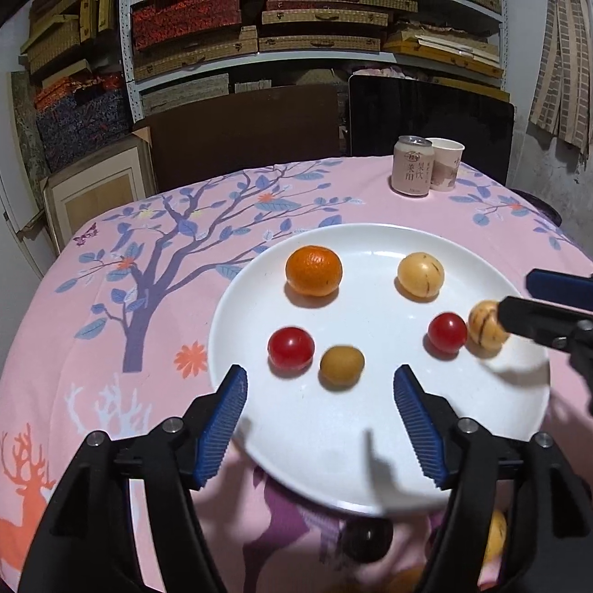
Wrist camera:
To push the paper cup off the farther of the photo's left and right edges, which side of it do I poke, right or left?
(1) left
(2) right
Answer: 2
Suppose a caption reads 'the paper cup appears on the right side of the red tomato at column 289, row 345'. Is the caption in error?
(1) yes
(2) no
Answer: 2
If the items were numbered upward starting from the bottom of the picture, which of the red tomato at column 289, row 345 or the paper cup gets the larger number?
(1) the paper cup
(2) the red tomato
Answer: 1
In pixel coordinates where y counts downward from the top row, which of the paper cup or the red tomato at column 289, row 345 has the larger y value?
(1) the paper cup
(2) the red tomato
Answer: 2
